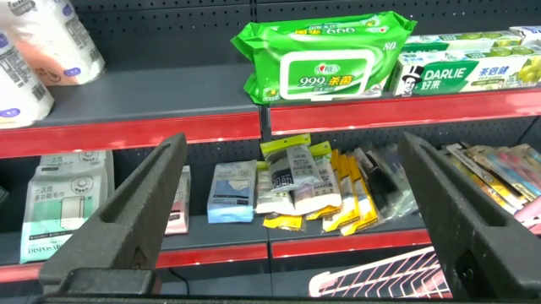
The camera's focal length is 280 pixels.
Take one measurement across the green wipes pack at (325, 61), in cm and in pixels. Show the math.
Real size ≈ 10.1 cm
Edge pixels: (322, 19), (329, 99)
Size in the image = sqrt((329 - 322)^2 + (99 - 19)^2) = 80 px
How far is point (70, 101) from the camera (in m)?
0.410
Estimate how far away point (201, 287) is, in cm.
97.0
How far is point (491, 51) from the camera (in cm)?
37.8
